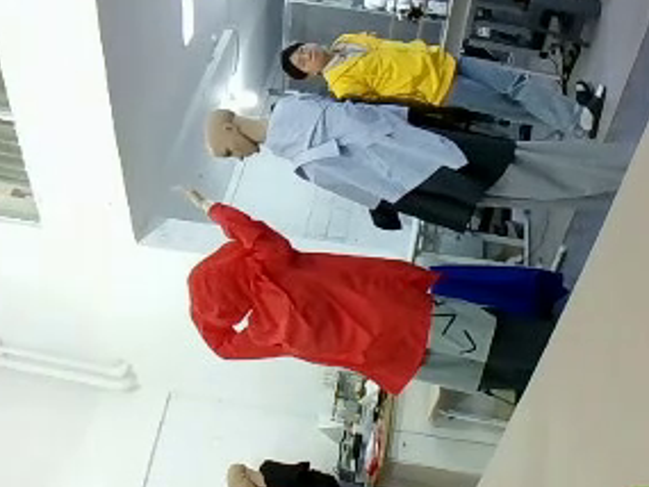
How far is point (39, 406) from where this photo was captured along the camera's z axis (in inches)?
175.29

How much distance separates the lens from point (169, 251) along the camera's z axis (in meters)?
4.515

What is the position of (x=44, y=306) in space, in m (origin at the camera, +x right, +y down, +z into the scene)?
(-1.713, 0.364, 4.839)

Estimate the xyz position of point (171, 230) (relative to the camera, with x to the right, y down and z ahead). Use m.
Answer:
(-0.867, -0.075, 4.638)

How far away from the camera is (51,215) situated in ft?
14.323

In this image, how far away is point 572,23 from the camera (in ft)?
13.404

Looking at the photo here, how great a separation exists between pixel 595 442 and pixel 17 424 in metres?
4.320

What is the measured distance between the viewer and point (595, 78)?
12.737 ft

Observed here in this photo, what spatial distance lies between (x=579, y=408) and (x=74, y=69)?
335.4cm

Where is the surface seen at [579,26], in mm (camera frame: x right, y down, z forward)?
(1319, -1158, 4099)

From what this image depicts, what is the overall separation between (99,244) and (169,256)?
0.403 metres

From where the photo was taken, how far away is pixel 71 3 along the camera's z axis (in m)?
3.302

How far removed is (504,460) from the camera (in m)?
0.906

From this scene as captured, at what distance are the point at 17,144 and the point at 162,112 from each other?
0.821 meters

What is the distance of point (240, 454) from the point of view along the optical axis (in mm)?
4855

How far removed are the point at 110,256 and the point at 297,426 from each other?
156.5 cm

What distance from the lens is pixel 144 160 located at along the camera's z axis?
4257 millimetres
